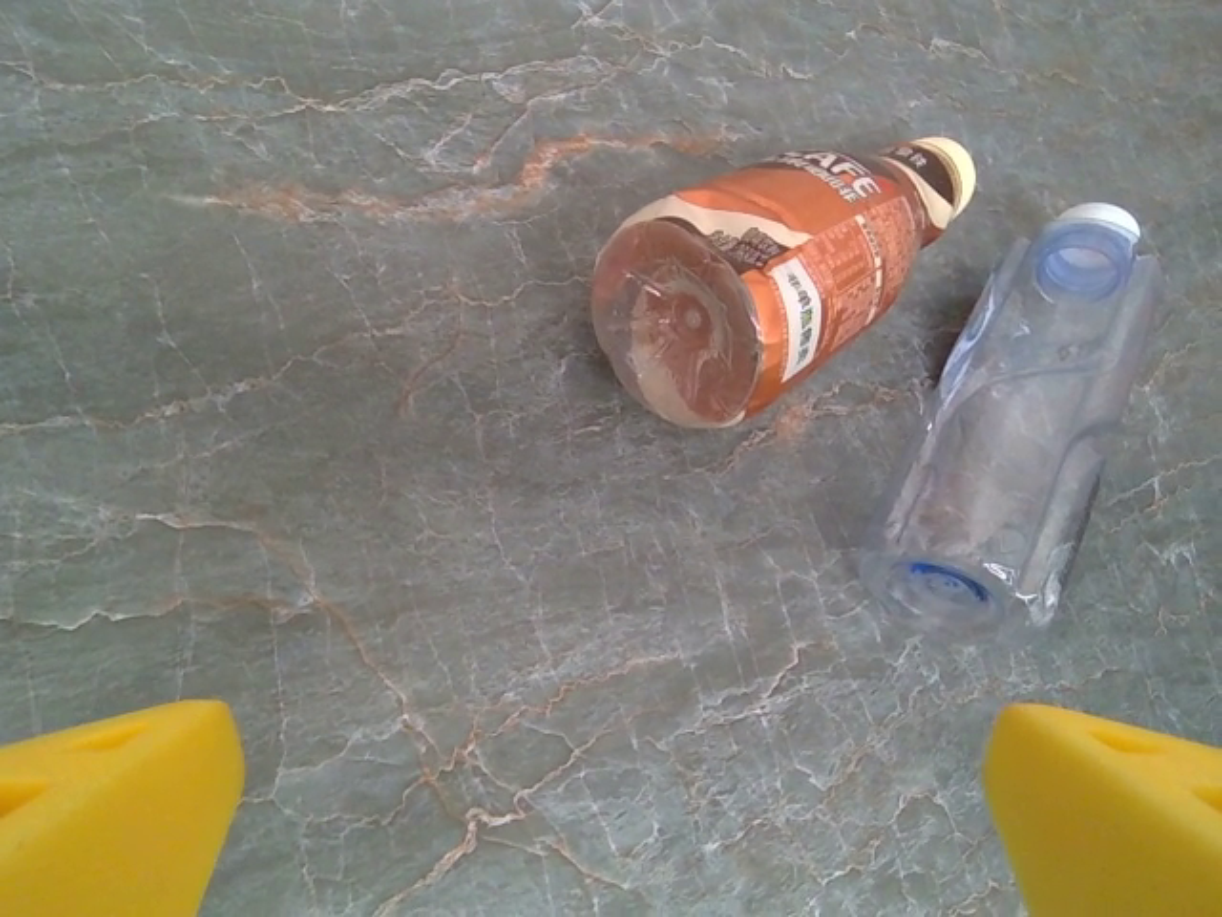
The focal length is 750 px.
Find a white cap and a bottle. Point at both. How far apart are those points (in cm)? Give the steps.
White cap: pixel (1110, 214), depth ≈ 27.6 cm
Bottle: pixel (736, 281), depth ≈ 16.7 cm
Difference in the image plane ≈ 16.7 cm
Depth difference = 27.6 - 16.7 = 10.9 cm
Distance = sqrt(difference in the image plane^2 + depth difference^2) = sqrt(16.7^2 + 10.9^2) = 19.9 cm
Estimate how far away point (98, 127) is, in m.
0.178
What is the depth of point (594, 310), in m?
0.201
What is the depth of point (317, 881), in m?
0.162
